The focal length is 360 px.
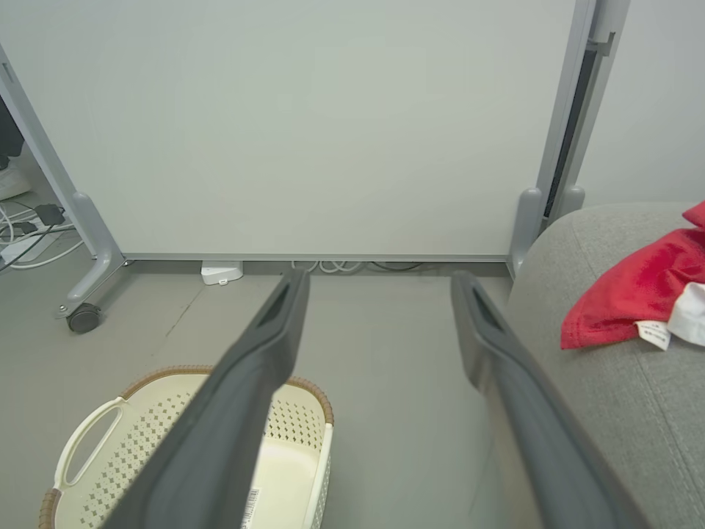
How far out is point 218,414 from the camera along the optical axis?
2.63 inches

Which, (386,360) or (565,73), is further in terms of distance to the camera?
(386,360)

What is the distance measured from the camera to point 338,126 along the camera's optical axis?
0.64 metres

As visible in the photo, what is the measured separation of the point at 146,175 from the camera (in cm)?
76.4

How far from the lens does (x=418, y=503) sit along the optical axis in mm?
484

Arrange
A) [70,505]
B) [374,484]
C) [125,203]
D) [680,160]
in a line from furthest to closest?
[125,203]
[680,160]
[374,484]
[70,505]

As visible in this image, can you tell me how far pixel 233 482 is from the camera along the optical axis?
0.06 m

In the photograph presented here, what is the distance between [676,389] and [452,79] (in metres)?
0.53

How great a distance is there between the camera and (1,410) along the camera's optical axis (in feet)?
2.20

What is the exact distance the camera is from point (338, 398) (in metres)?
0.63

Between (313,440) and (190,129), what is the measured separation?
58.4cm

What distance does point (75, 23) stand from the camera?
1.965ft

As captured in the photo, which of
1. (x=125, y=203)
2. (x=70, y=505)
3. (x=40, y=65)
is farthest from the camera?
(x=125, y=203)

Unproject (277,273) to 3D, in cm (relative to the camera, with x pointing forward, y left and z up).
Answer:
(92.1, 18.7, -2.3)

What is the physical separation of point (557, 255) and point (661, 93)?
407mm

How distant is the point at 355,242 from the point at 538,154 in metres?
0.41

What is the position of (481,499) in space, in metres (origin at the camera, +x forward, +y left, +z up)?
(0.479, -0.177, -0.325)

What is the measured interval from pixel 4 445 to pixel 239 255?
1.707 feet

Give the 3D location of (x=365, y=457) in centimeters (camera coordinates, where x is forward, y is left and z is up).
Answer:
(54.3, -1.9, -29.2)

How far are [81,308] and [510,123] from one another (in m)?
0.94

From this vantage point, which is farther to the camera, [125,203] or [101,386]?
[125,203]

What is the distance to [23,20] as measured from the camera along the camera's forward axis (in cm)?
60.4

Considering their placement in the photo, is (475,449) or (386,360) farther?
(386,360)
